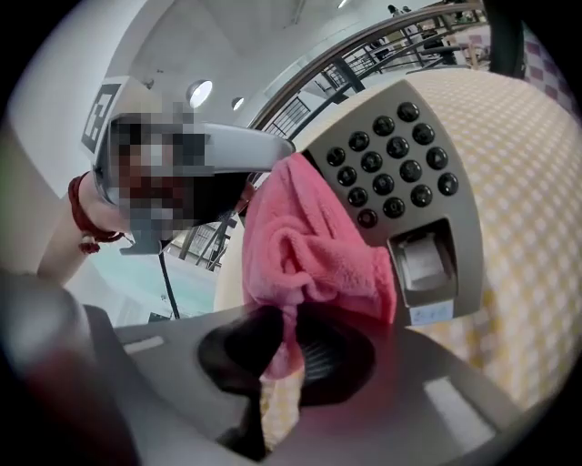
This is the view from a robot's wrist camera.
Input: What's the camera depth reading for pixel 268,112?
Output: 67.1 cm
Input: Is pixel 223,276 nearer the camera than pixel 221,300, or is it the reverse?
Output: pixel 221,300
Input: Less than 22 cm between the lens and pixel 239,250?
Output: no
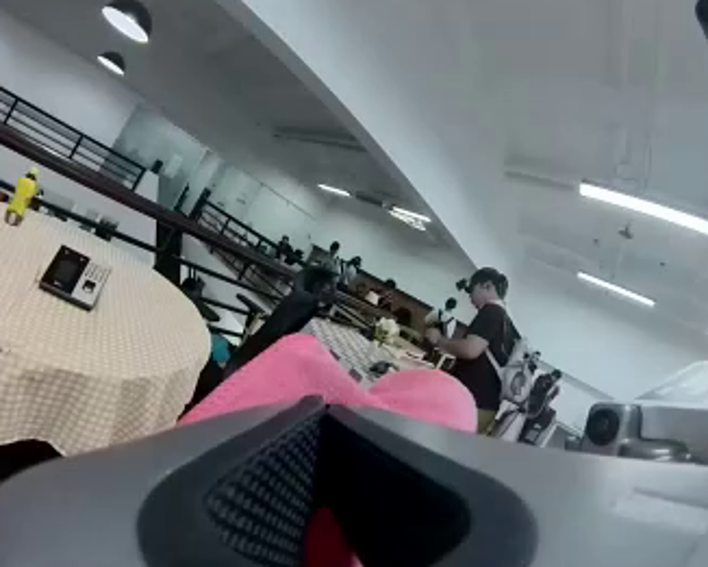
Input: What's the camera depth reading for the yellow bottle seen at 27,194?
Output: 84.4 cm
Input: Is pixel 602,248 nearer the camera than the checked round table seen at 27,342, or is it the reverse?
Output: the checked round table seen at 27,342
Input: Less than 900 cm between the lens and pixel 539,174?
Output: yes
